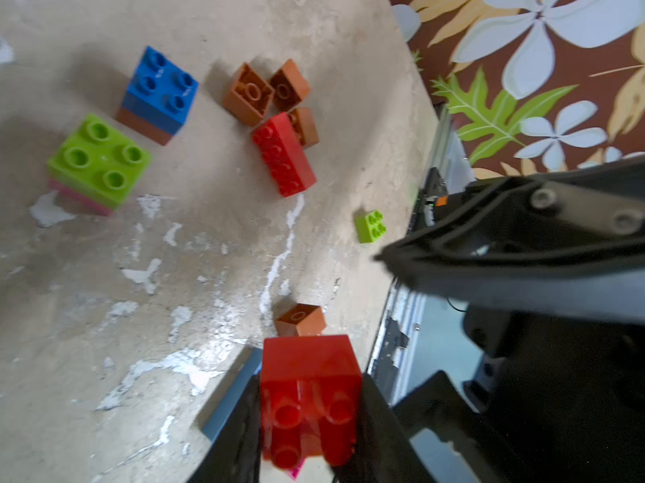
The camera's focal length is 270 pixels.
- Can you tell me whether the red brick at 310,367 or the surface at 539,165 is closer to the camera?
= red brick at 310,367
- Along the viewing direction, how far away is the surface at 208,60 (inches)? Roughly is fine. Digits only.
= 9
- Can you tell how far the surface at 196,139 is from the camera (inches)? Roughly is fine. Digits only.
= 8
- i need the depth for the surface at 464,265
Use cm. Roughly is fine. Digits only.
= 6
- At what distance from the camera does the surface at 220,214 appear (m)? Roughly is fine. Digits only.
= 0.21
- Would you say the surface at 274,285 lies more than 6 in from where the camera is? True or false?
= True.
